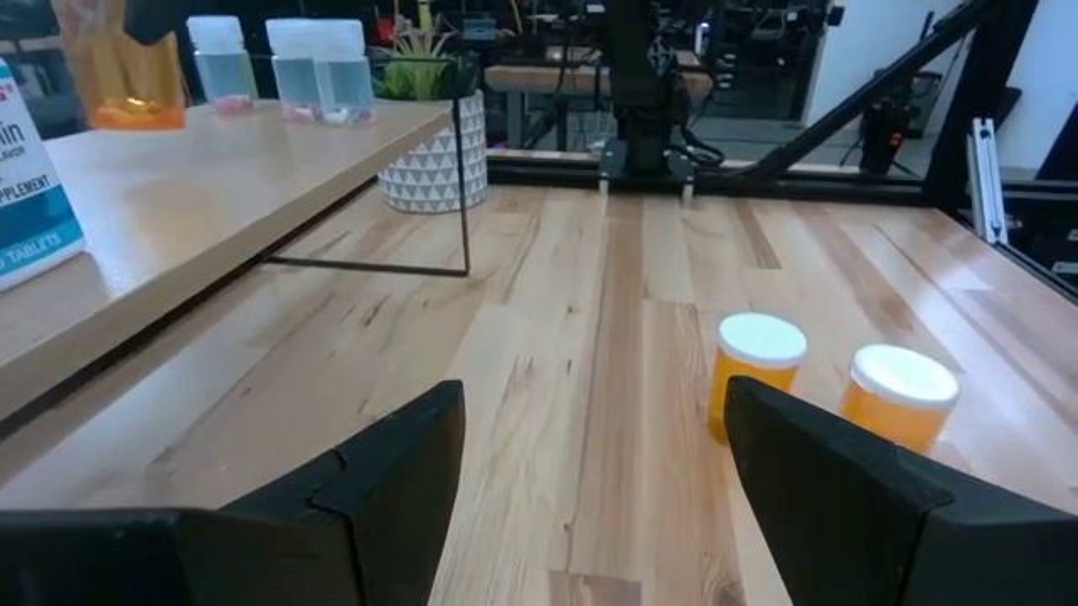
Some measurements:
Which way should the white cap near <762, 339> slide to get closer to the centre of the photo, right or left?
=> Left.
Would a camera move just long enough to touch the white cap near <762, 339> be too short to touch the potted plant?
=> Yes.
Which of the two gets the larger horizontal pixel coordinate, the white cap near <762, 339> or the potted plant?
=> The white cap.
After a horizontal flip of the picture, would the potted plant sit further to the right or left than the white bottle near <42, 243>?
=> Left.
If you ran a tape measure from the lens to each object, which of the white bottle near <42, 243> or the potted plant would give the larger reading?
=> The potted plant.
Would it be a mistake to say the white bottle near <42, 243> is farther from the camera than the white cap near <762, 339>?
=> Yes.
